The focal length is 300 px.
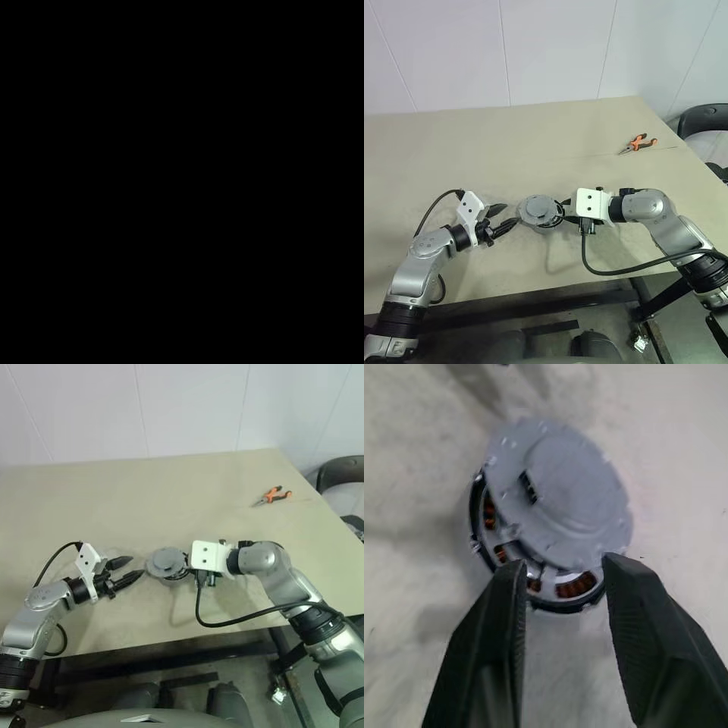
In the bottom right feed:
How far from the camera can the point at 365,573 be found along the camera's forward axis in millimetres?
141

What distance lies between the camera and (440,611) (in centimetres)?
15.3

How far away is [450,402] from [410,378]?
29mm

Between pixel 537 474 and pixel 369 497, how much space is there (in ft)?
0.31

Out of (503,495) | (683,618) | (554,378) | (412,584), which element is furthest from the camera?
(554,378)

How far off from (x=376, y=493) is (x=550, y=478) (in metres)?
0.10

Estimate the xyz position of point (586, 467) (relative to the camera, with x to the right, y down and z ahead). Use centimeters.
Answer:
(1.9, -3.7, 14.1)

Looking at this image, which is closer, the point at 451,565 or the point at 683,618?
the point at 683,618

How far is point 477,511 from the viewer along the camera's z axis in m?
0.13

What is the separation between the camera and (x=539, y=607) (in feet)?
0.47

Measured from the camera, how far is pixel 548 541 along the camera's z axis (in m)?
0.13

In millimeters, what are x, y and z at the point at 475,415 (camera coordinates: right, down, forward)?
(-48, -91, 205)

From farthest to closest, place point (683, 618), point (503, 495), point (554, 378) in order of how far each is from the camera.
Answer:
point (554, 378) > point (503, 495) > point (683, 618)

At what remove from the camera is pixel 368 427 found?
0.548 ft

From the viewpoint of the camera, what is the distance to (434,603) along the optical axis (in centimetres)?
15.3

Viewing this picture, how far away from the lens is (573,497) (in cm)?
13.4

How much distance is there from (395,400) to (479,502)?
107 mm

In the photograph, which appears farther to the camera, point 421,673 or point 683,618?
point 421,673

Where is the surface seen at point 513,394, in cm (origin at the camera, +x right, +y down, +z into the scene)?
(-2.4, -11.4, 22.3)

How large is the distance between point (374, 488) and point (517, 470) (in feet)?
0.28

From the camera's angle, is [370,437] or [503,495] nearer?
[503,495]

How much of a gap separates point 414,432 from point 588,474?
0.375 feet

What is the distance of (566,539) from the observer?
0.13m
